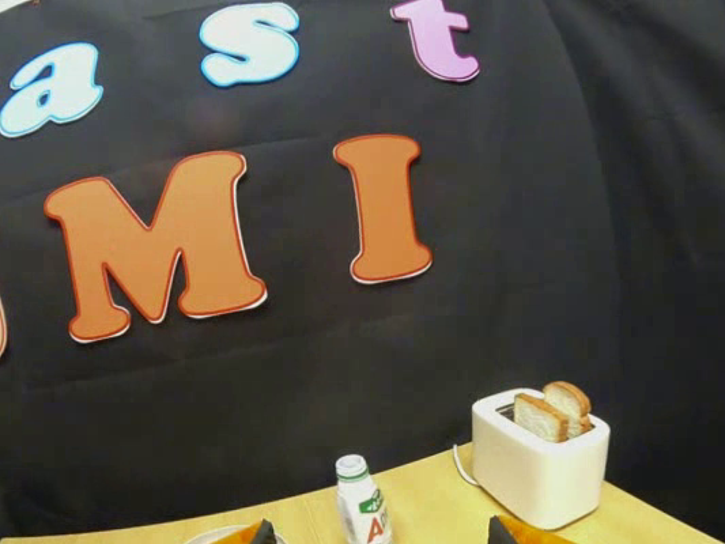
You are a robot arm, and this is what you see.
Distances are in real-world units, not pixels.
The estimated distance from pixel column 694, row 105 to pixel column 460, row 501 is 102.5 centimetres.
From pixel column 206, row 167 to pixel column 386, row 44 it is 45.6 centimetres.
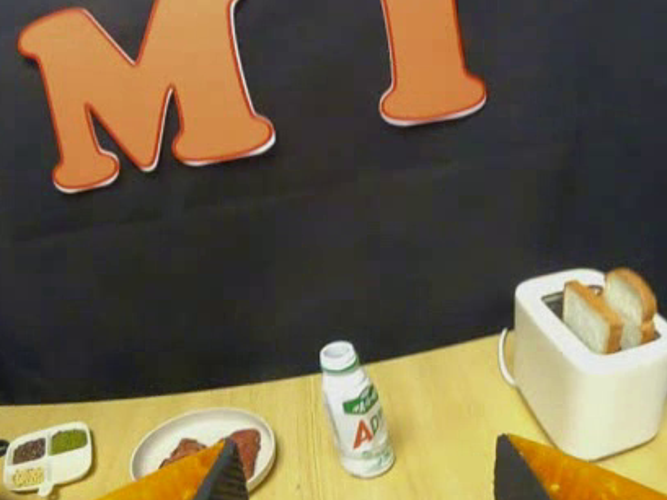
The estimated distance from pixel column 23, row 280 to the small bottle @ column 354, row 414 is 66.9 centimetres.
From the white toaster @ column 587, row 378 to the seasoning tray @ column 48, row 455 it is 76.3 centimetres.
